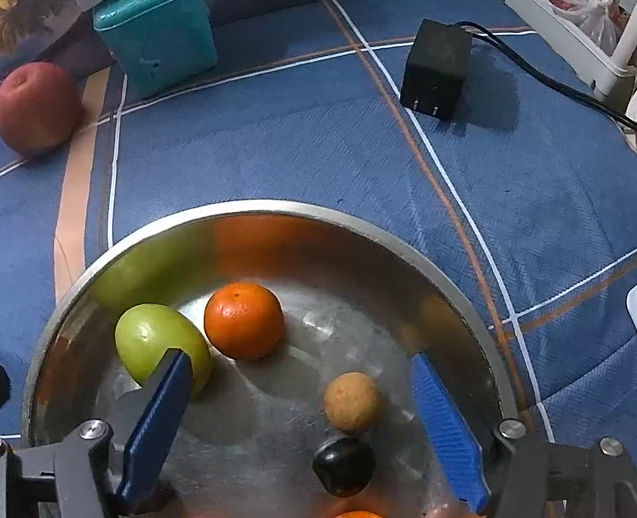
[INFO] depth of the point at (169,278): 178 millimetres
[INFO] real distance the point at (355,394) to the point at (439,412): 65 millimetres
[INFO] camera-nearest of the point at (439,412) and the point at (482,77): The point at (439,412)
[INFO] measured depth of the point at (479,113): 225 millimetres
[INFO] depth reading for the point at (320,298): 180 millimetres
